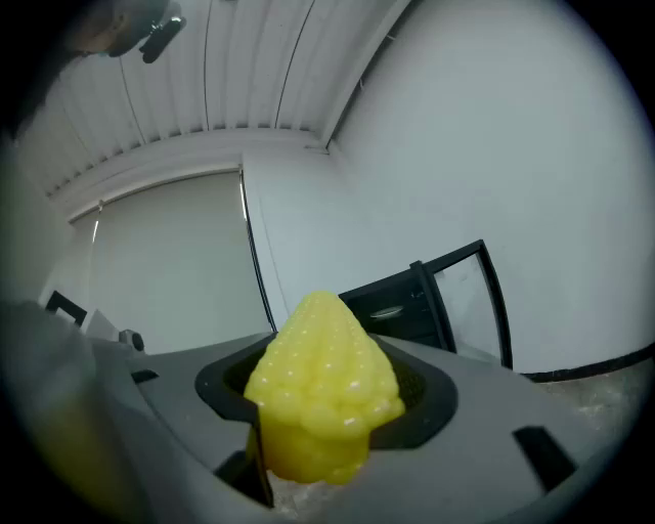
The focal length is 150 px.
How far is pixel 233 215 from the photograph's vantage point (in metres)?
1.252

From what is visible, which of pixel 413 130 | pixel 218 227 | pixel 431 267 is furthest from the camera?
pixel 218 227

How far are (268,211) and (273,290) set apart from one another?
63.1 cm

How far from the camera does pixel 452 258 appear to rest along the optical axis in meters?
0.441

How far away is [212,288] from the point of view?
101.9 centimetres

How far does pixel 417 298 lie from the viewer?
0.541 m

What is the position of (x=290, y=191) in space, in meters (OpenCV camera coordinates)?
(-0.340, -0.624, 1.298)

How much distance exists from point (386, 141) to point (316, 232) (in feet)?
3.169

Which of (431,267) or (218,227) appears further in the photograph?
(218,227)

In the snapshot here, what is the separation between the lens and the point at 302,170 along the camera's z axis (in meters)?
1.438

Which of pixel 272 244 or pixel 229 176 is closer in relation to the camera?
pixel 272 244

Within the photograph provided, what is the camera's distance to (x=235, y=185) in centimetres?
133.9

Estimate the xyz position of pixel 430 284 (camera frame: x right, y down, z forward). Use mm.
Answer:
(309, 69, 417)

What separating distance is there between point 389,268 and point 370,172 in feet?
2.920

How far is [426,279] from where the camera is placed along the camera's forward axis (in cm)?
42.8

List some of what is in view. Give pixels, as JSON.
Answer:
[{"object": "corn", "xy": [321, 384]}]

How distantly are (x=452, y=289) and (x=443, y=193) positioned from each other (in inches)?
27.93

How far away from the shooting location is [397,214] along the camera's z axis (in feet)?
3.782
